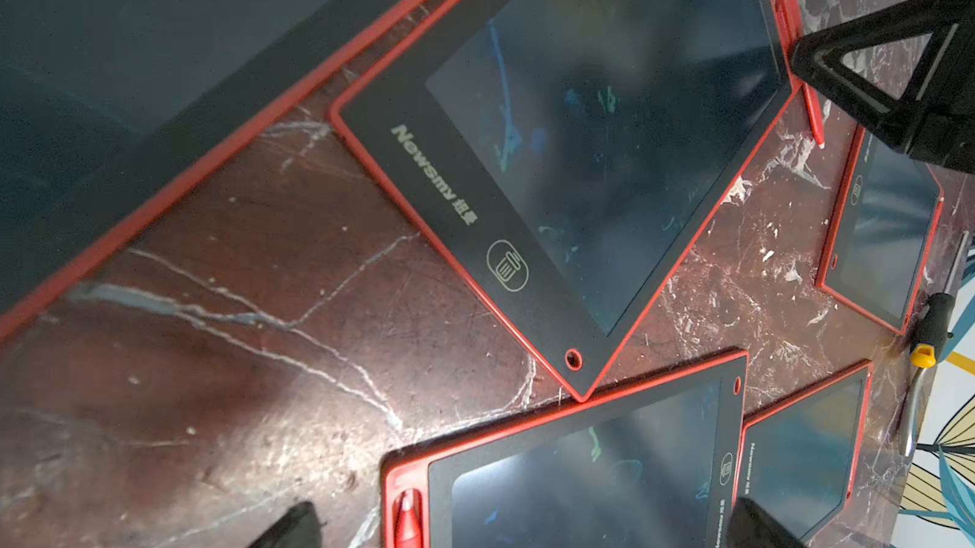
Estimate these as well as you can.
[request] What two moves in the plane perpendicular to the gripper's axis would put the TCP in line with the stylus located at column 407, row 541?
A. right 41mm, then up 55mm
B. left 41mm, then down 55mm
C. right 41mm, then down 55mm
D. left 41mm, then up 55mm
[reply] B
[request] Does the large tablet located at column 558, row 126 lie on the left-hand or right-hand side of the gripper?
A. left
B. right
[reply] B
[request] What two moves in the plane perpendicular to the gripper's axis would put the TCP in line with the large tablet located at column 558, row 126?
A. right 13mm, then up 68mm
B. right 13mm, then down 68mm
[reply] A
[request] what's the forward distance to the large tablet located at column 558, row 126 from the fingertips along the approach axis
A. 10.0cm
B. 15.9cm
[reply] A
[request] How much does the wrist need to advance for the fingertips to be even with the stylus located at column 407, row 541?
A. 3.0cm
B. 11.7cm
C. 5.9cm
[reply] A
